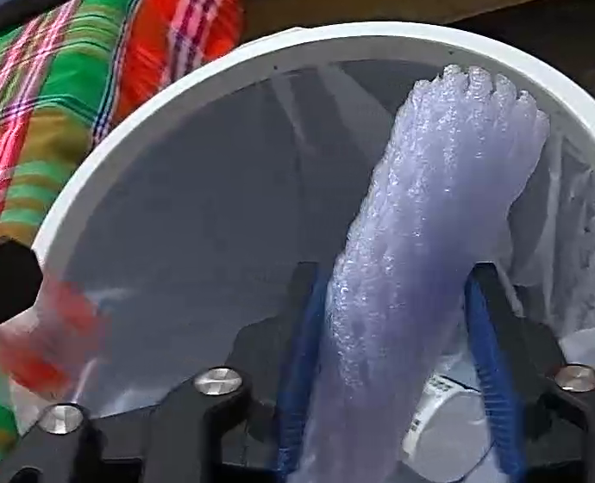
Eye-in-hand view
What's the distance from my viewpoint to pixel (6, 90)? I need it in centimeters.
=> That's 30.3 centimeters.
How distant is pixel (338, 451) from pixel (207, 33)? I need it in centimeters.
=> Somewhere around 43.8 centimeters.
What's the depth of pixel (207, 33) in this frame? I need it in centimeters.
=> Roughly 46.4 centimeters from the viewpoint.
I'm wondering how far pixel (73, 273) is from pixel (308, 105). I need it in centimeters.
=> Roughly 13.6 centimeters.
Work out whether pixel (308, 105) or pixel (73, 273) is the more distant one.
=> Pixel (308, 105) is deeper.
checking depth order, pixel (592, 222) or pixel (365, 51) nearer the camera?
=> Pixel (592, 222), by the look of it.
